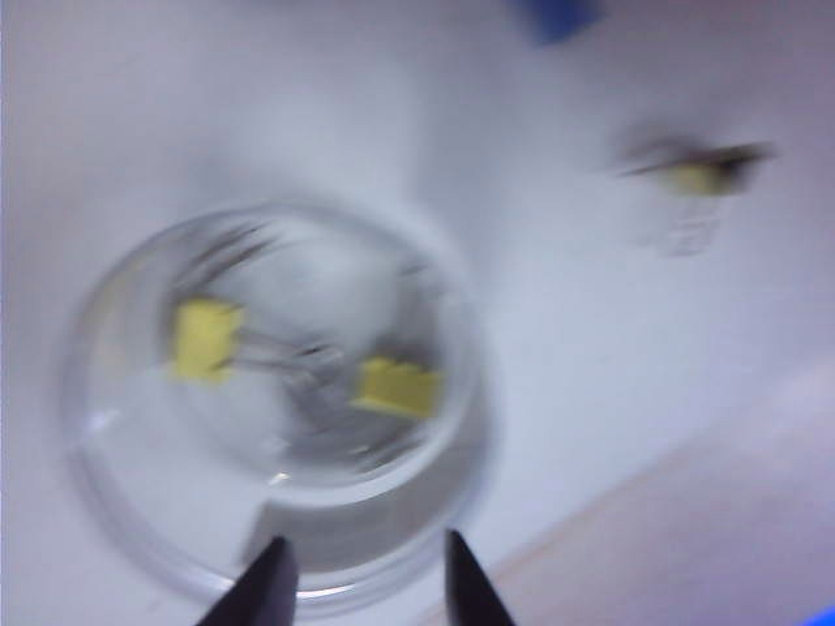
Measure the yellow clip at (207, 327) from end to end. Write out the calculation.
Actual span ≈ 2.6 cm
Opposite edges: (200, 379), (211, 299)
Span in the image = √((211 − 200)² + (379 − 299)²) = 81 px
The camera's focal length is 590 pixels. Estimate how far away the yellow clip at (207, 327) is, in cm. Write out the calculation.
Depth = focal length × actual span ÷ span in the image = 590 × 2.6 ÷ 81 = 18.9 cm
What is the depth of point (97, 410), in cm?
19.3
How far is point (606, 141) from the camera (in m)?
0.187
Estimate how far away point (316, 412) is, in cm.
19.7
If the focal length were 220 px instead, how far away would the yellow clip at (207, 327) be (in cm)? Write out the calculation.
Depth = focal length × actual span ÷ span in the image = 220 × 2.6 ÷ 81 = 7.1 cm
